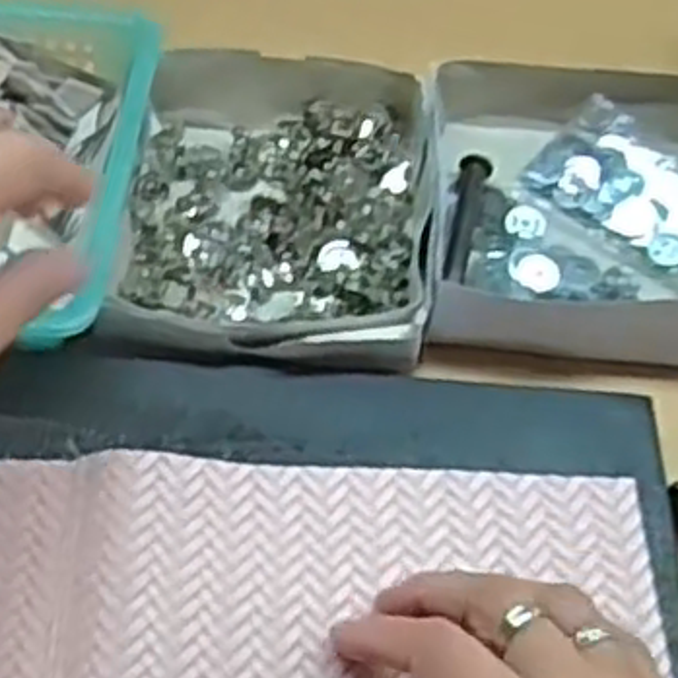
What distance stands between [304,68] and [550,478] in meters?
0.221

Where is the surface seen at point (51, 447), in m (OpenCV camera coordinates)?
(-0.104, 0.039, 0.422)

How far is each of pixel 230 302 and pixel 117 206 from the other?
2.68 inches

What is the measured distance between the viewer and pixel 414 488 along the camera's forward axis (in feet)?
1.393

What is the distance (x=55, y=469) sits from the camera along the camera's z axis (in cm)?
41.4

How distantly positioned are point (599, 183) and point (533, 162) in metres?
0.031

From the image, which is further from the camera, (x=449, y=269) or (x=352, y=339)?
(x=449, y=269)

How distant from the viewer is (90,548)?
39.7cm

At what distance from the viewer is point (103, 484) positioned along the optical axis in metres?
0.409

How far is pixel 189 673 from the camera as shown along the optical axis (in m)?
0.378

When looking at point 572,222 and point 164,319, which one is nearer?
point 164,319

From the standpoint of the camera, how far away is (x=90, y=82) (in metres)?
0.508

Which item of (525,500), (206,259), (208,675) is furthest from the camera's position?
(206,259)

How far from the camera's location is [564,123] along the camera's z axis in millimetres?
547

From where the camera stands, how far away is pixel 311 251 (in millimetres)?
509

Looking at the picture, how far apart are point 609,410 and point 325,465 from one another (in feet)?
0.372

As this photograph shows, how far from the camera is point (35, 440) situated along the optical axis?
42.3 cm

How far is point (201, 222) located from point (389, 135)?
9.6cm

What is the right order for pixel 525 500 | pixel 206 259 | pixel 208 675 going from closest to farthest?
pixel 208 675 → pixel 525 500 → pixel 206 259

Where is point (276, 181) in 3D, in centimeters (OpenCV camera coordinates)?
(-2.8, -7.1, 52.8)

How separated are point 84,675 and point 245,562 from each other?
64mm

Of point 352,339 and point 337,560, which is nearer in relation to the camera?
point 337,560

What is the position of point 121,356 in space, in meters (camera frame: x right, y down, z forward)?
(-0.085, 0.007, 0.459)
